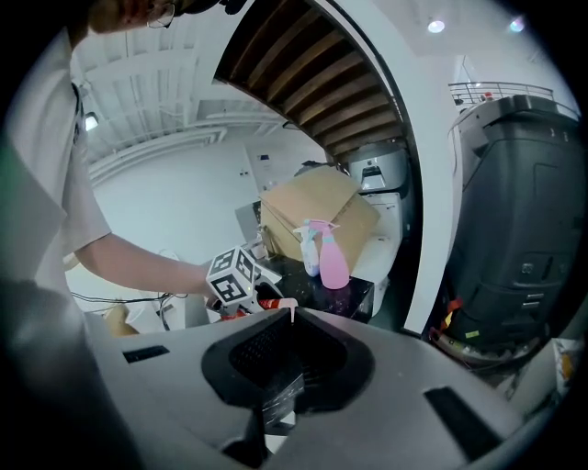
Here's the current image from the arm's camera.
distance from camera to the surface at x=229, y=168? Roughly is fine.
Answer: 236 cm.
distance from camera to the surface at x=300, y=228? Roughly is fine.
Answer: 43 cm.
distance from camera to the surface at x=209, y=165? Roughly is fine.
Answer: 212 cm.
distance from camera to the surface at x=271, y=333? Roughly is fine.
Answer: 7 cm.
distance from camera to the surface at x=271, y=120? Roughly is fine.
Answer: 220 cm.
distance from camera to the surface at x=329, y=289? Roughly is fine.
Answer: 38 cm.
